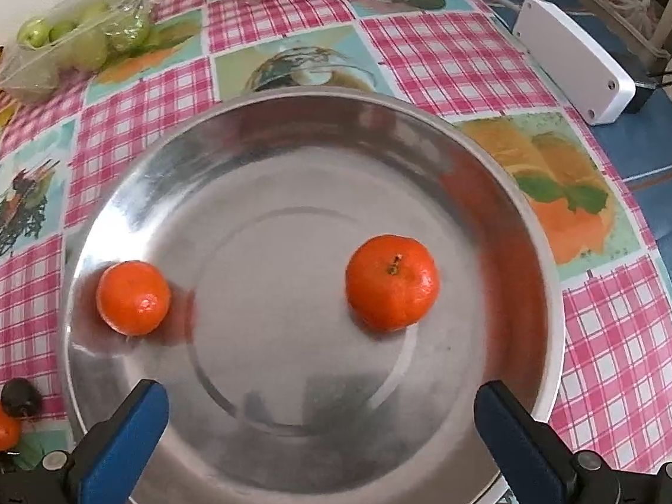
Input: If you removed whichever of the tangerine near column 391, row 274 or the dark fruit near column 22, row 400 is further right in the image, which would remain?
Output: the dark fruit
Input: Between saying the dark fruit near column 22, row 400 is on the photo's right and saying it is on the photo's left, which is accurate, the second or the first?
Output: the second
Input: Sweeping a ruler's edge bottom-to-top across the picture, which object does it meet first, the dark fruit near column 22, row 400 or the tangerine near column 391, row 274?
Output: the dark fruit
